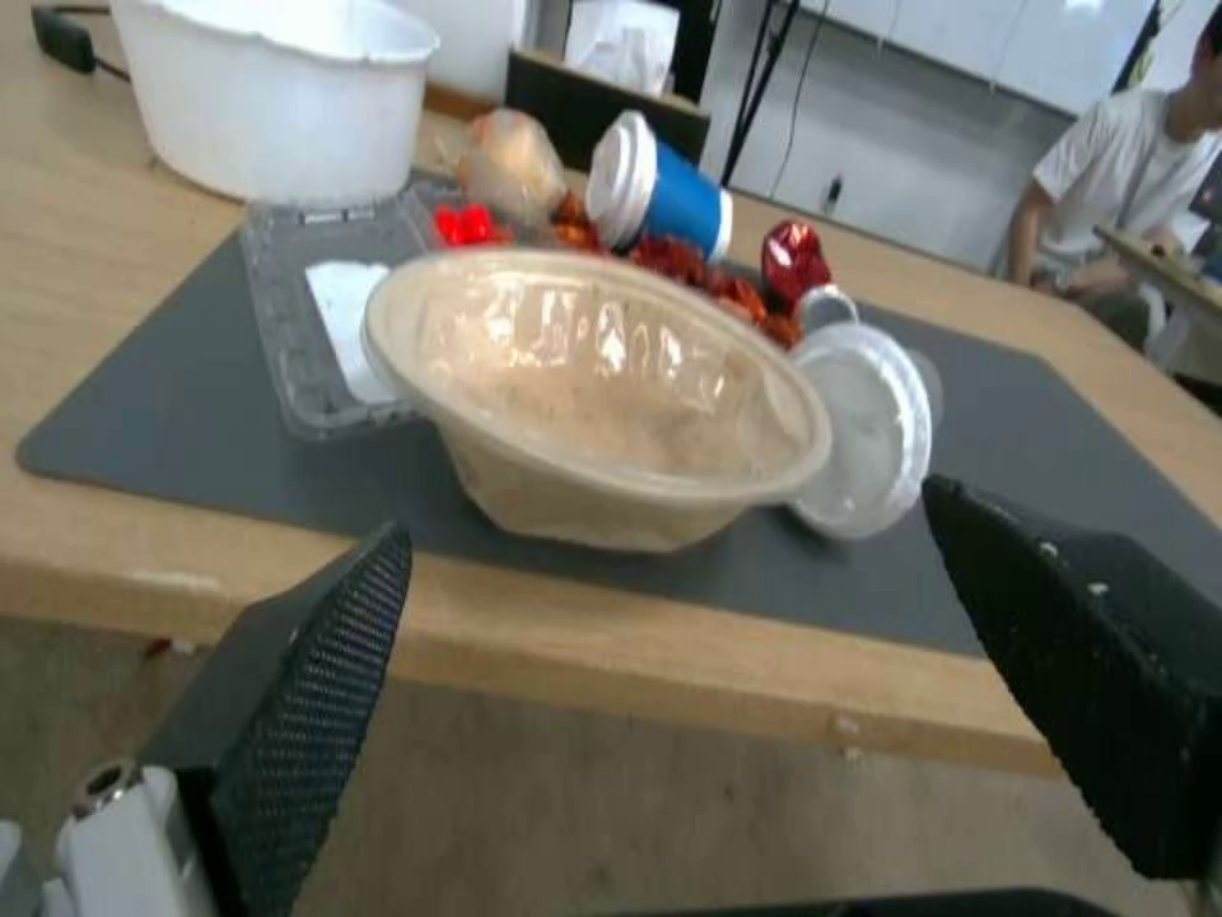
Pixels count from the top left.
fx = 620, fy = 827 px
camera to the beige plastic bowl at [609, 412] distance pls
Report lengths in m. 0.31m
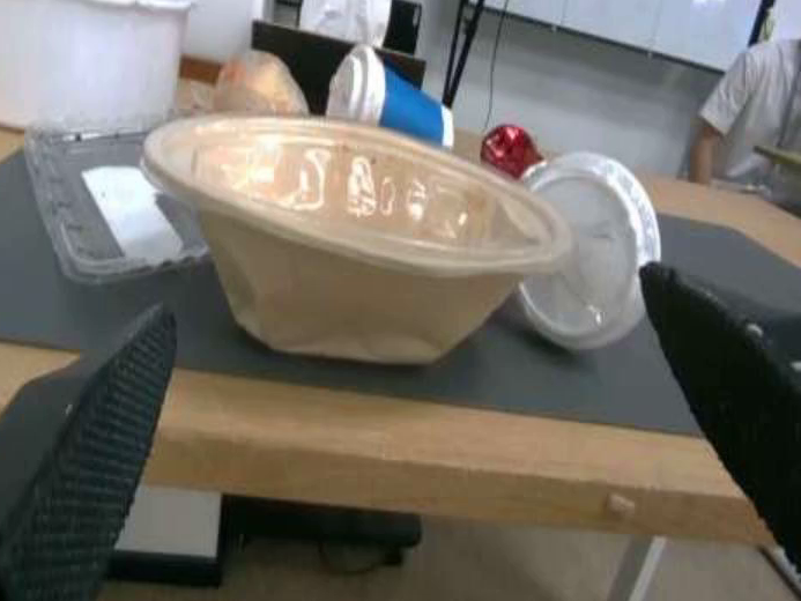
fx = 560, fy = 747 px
camera to the beige plastic bowl at [363, 243] distance pls
Report lengths in m. 0.20m
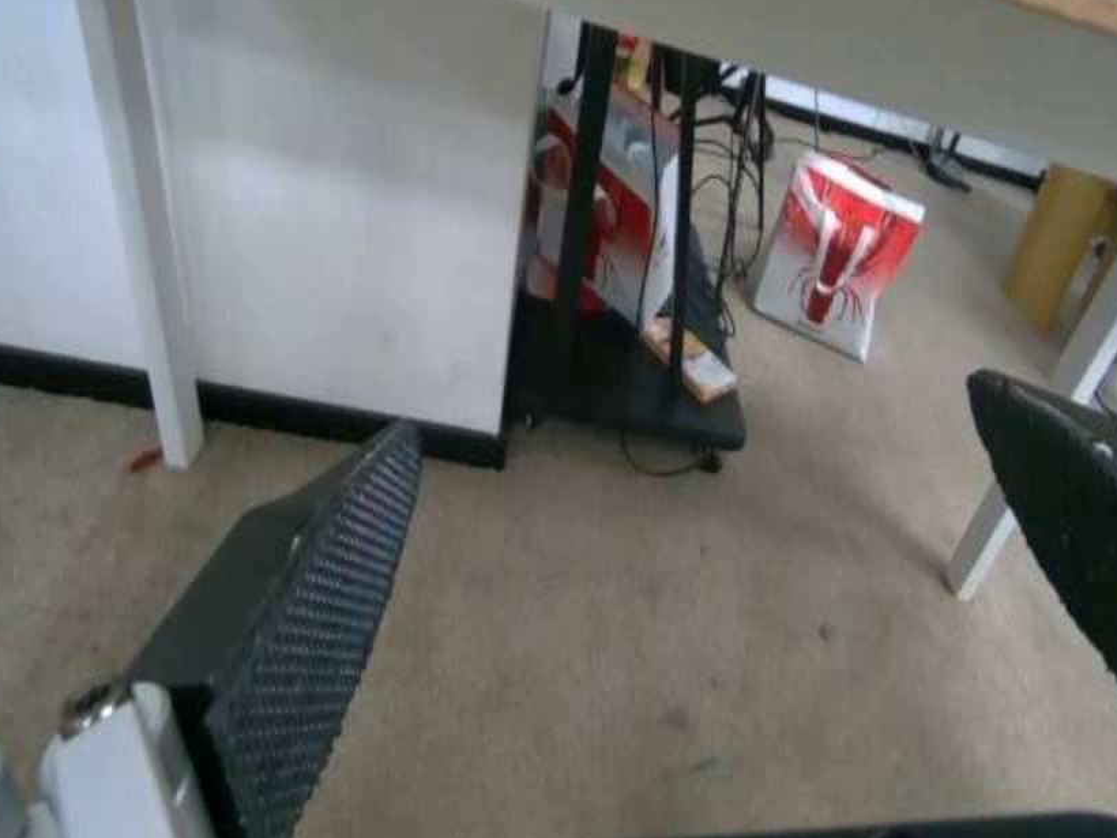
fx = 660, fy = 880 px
camera to the red-and-white bag at [841, 235] distance pls
Report lengths in m. 1.44m
